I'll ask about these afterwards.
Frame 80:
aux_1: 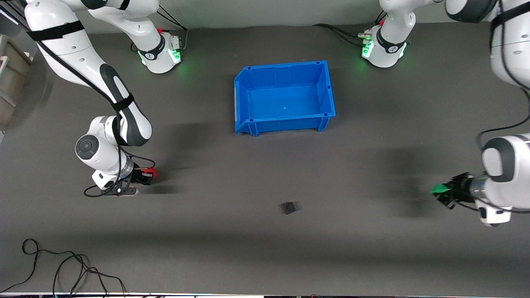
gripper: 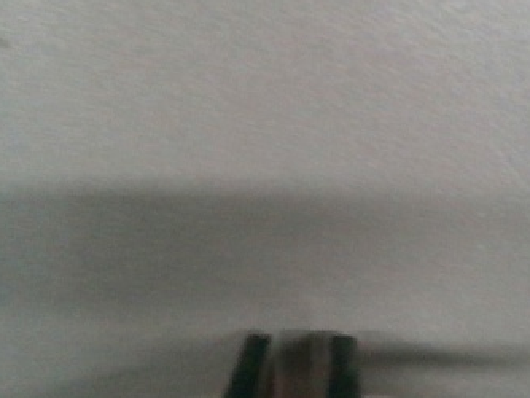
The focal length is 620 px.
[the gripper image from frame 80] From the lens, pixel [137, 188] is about 0.166 metres away.
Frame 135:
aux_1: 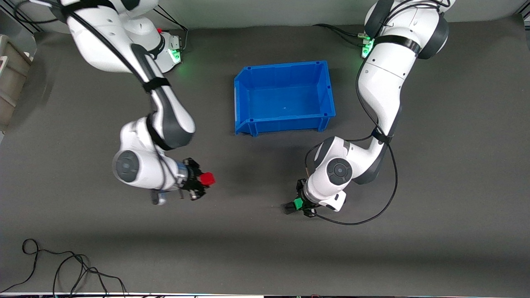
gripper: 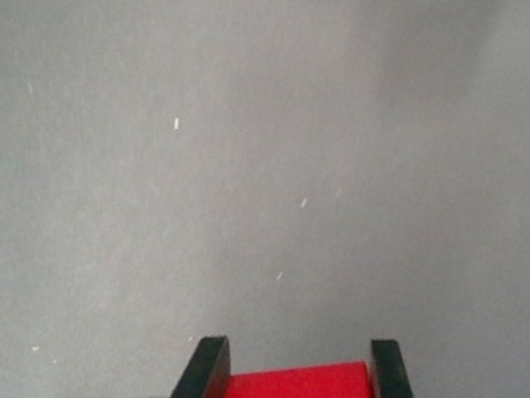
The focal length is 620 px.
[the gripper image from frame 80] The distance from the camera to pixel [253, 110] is 0.160 metres.
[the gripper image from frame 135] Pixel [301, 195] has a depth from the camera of 0.292 metres.
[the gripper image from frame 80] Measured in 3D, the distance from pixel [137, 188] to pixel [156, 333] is 0.040 metres.
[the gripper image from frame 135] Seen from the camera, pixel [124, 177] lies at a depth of 0.291 metres.
